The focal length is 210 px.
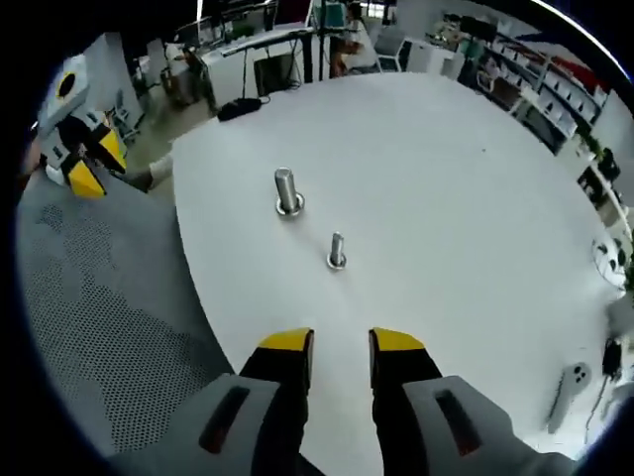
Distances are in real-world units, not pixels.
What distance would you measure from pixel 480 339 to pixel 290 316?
0.223 m

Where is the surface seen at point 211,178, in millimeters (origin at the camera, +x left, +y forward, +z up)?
(205, 304, 103)

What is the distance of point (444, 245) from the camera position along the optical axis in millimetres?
243

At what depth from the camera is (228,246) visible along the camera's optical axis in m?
0.241

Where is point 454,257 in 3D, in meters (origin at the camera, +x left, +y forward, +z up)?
(-0.155, 0.234, -0.024)

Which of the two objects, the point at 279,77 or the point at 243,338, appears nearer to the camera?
the point at 243,338

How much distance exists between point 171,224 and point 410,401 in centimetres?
35.9

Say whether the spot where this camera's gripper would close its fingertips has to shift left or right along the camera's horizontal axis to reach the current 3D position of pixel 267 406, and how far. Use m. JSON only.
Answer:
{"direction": "left", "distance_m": 0.030}

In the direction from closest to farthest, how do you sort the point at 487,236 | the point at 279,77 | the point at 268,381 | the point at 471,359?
the point at 268,381, the point at 471,359, the point at 487,236, the point at 279,77

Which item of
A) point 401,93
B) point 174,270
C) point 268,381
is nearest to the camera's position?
point 268,381

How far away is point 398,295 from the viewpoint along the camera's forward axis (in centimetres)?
21.3

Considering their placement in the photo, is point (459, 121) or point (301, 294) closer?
point (301, 294)

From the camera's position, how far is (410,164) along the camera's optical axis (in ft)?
1.038

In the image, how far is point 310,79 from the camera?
0.697m

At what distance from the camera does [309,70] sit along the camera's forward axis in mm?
656

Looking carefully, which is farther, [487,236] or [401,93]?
[401,93]

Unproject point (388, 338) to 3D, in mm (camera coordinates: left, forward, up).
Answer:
(-28, 91, -49)

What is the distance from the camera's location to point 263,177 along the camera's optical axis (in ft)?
0.980

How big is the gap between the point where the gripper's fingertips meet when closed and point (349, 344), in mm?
78

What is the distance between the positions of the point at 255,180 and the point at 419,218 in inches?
9.59

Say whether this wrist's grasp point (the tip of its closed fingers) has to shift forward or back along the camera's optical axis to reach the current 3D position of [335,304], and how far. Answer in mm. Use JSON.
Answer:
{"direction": "forward", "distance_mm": 81}

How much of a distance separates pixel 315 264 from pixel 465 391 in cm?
19.8

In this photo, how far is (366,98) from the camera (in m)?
0.449

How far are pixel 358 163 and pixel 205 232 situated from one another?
249 millimetres

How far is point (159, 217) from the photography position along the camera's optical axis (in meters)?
0.260

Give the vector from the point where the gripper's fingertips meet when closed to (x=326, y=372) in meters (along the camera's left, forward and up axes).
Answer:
(0.017, 0.046, -0.075)

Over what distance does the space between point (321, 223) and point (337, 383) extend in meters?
0.182
